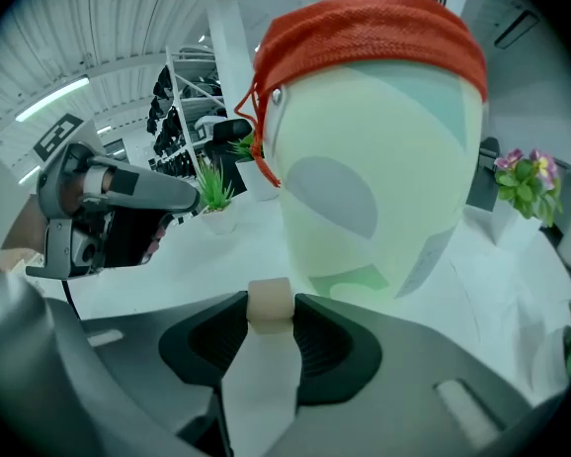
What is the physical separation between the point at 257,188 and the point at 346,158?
0.287m

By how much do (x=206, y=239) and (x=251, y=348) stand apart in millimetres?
195

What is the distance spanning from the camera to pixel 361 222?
75 mm

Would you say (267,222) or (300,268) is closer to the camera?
(300,268)

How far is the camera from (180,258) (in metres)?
0.207

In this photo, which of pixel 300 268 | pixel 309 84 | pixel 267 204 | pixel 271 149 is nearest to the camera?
pixel 309 84

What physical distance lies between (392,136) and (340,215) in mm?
46

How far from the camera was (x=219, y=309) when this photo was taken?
0.078 m

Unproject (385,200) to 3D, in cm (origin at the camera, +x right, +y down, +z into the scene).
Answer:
(4.7, -1.3, 6.3)

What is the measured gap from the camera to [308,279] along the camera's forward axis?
0.445 ft

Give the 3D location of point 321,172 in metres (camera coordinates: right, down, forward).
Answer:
(0.019, -0.029, 0.073)

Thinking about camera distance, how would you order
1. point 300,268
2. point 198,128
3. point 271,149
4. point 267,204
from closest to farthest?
point 271,149
point 300,268
point 267,204
point 198,128

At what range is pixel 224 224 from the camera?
0.237 metres

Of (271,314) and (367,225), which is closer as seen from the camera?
(367,225)

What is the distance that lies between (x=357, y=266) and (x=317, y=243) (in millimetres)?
30

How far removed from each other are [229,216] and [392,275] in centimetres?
22.9

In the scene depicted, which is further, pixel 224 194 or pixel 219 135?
pixel 219 135

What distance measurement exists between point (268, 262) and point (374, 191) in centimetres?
14.8

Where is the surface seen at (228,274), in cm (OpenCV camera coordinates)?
(-6.9, 5.7, 17.3)

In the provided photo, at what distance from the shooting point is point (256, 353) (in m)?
0.099

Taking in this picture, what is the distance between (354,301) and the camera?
0.112 m

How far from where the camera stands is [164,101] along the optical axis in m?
0.958

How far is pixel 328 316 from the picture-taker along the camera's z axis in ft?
0.241
